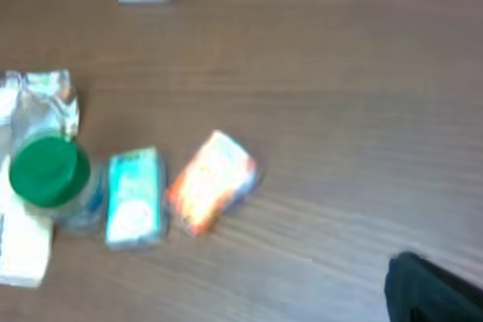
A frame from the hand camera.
> Relative to the teal snack packet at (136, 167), is the gripper on the left side?
no
> If the teal snack packet stays put, which way does the green-lidded jar go to reach it, right or left?
right
